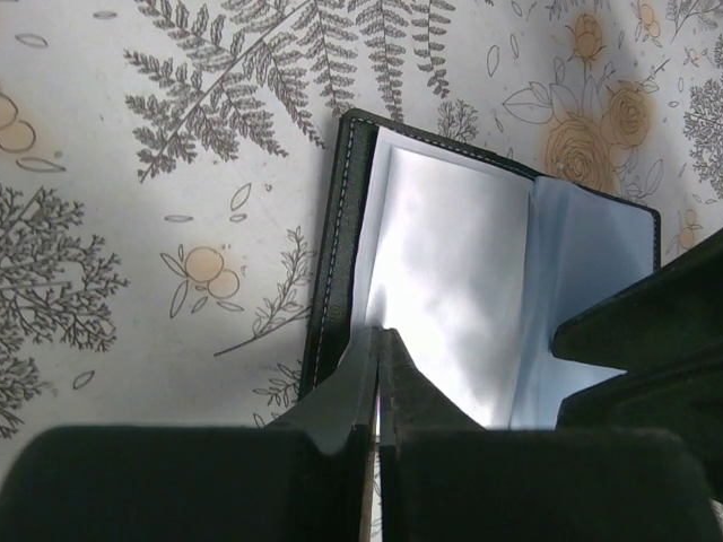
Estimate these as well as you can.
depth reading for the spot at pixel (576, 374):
188 millimetres
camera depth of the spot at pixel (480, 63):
178 millimetres
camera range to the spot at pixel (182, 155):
136 millimetres
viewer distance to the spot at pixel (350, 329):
151 millimetres
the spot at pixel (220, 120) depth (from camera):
140 millimetres
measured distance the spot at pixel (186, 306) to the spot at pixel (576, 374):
147 millimetres
